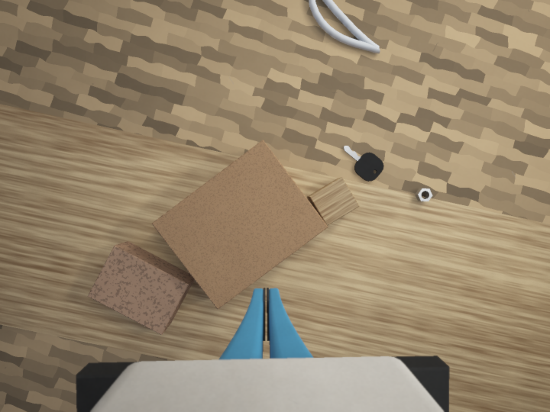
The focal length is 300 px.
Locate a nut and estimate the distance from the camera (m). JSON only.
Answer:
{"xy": [427, 193], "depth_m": 0.302}

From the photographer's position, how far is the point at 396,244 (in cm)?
30.7

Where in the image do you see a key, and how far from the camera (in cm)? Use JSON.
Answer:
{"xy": [366, 165], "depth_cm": 30.2}

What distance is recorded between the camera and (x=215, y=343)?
308 millimetres

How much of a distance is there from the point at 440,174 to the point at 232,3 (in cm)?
27.4

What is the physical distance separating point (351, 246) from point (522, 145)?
20.6cm

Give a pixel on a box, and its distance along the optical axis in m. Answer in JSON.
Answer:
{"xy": [240, 224], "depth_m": 0.257}

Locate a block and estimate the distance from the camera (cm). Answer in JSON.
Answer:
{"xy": [333, 201], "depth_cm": 28.3}

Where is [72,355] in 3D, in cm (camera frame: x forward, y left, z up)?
(30.8, 21.1, -15.5)

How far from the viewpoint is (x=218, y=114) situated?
302mm

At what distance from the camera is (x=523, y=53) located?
0.995 feet

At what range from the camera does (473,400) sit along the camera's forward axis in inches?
12.28

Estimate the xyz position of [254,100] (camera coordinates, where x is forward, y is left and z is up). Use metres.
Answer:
(0.302, 0.021, 0.108)

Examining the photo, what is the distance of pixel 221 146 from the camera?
0.994ft

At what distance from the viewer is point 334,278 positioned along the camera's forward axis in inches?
12.08

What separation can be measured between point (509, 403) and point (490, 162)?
0.836ft

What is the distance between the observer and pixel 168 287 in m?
0.28

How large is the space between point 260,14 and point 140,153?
0.19 meters
